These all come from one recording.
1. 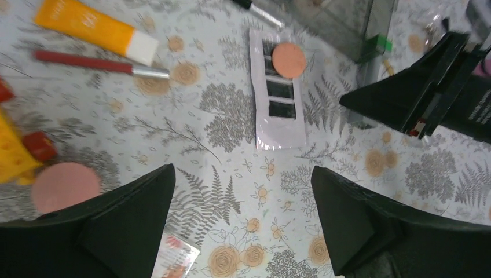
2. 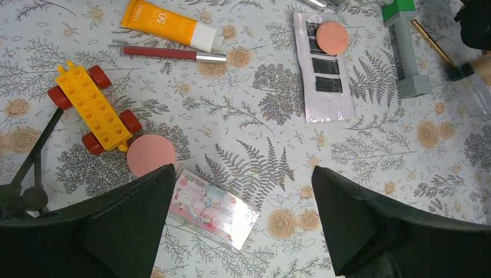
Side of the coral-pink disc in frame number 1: left.
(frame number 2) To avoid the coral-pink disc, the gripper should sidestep right.
